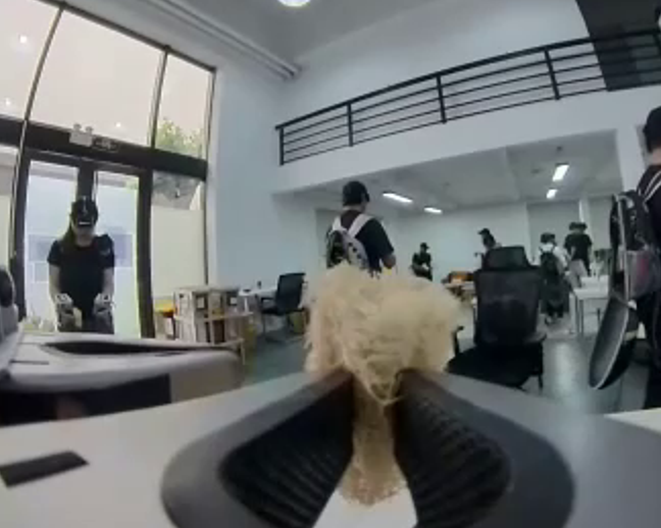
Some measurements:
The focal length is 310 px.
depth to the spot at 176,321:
10.9 ft
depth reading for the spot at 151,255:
12.8 ft
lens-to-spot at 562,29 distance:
8.4 ft
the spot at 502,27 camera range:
9.8 ft
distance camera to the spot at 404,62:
12.6 ft
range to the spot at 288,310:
14.0 ft
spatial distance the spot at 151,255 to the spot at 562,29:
20.3 ft
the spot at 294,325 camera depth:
16.0 ft
